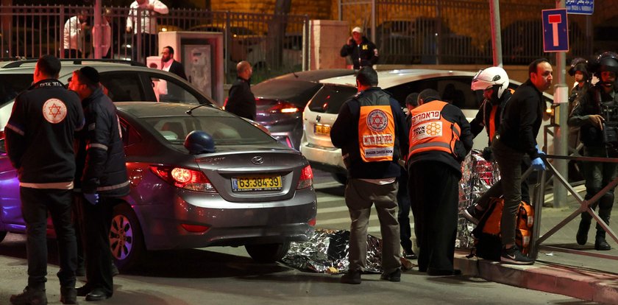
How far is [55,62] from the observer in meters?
8.05

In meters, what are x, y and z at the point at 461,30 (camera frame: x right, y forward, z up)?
(3.34, 24.42, 2.66)

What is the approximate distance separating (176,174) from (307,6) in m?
25.4

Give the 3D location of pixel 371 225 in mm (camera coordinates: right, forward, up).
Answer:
(699, 12406, -814)

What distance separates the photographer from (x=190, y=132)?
940 centimetres

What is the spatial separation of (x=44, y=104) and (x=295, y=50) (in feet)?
49.7

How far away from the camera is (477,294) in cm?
870

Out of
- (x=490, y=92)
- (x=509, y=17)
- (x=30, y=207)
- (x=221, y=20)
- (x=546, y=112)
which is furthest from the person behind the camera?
(x=509, y=17)

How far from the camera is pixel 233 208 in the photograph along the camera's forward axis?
9.02 meters

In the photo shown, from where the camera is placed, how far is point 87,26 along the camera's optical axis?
66.1 feet

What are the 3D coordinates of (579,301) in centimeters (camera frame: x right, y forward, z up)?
(205, 845, -113)

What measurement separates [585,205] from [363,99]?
2.04m

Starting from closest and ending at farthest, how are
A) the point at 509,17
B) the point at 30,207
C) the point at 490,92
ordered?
the point at 30,207
the point at 490,92
the point at 509,17

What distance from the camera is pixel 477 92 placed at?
36.6 feet

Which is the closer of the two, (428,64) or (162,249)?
(162,249)

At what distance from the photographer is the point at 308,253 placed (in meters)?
9.92

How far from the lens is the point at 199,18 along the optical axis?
21109mm

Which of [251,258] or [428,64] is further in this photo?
[428,64]

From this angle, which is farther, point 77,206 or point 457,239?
point 457,239

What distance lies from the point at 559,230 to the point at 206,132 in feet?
12.9

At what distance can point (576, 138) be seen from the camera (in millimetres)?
14789

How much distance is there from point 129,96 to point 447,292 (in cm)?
496

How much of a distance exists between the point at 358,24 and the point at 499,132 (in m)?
14.9
